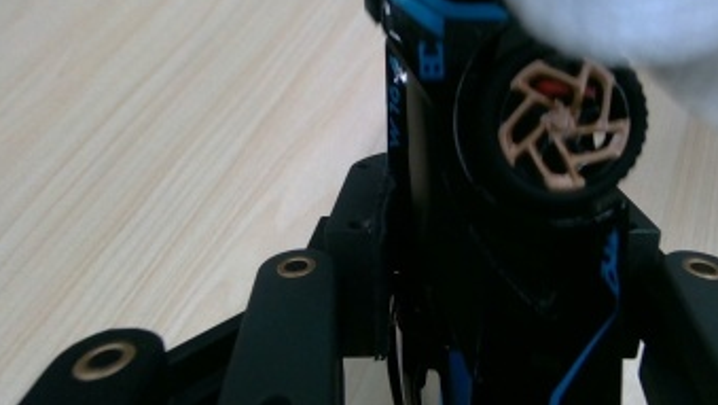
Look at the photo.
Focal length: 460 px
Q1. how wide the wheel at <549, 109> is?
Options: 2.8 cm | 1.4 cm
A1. 2.8 cm

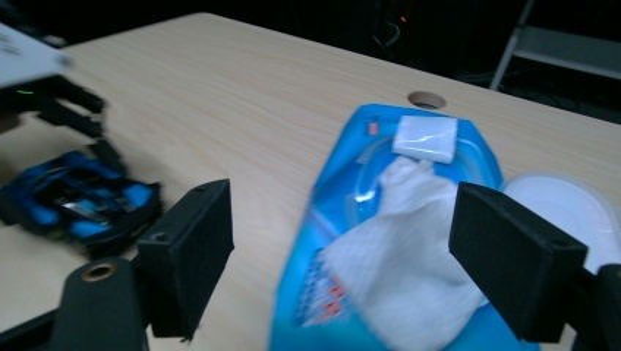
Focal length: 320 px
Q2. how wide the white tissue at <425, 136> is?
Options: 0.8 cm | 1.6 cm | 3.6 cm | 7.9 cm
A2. 3.6 cm

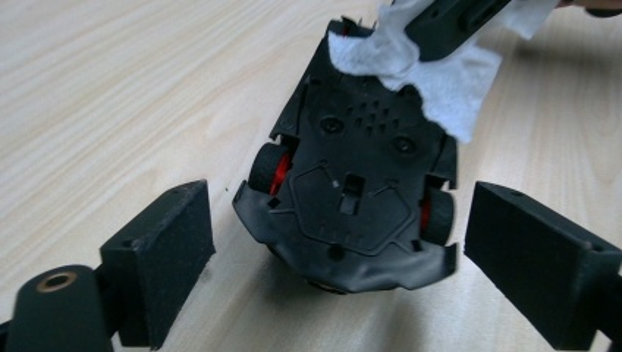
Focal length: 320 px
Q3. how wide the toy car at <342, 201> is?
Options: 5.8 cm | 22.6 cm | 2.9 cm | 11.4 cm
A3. 5.8 cm

